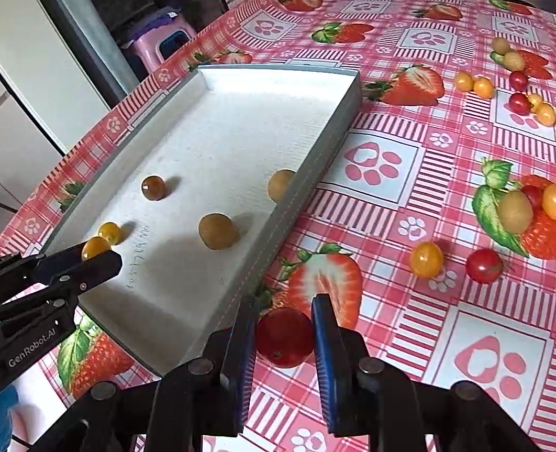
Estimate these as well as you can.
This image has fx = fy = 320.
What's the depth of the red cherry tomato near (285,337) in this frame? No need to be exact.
105 millimeters
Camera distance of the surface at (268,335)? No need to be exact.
106 millimeters
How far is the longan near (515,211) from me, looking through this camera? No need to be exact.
162 millimeters
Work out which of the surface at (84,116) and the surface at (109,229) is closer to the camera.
The surface at (109,229)
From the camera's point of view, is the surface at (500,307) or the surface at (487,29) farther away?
The surface at (487,29)
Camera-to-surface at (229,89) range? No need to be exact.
360 millimeters
